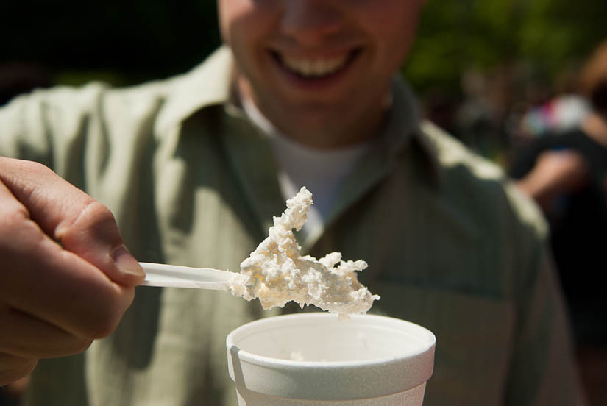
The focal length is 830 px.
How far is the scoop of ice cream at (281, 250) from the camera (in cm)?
28.9
